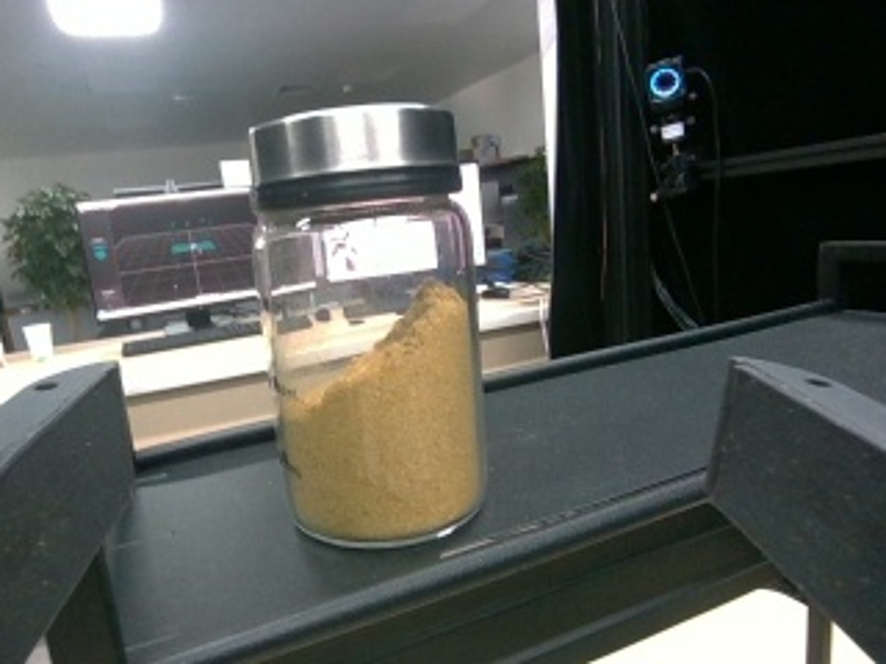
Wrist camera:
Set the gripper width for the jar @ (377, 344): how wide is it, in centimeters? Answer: 6 cm
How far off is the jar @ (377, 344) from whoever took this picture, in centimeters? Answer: 15 cm
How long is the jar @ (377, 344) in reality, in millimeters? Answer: 112 mm
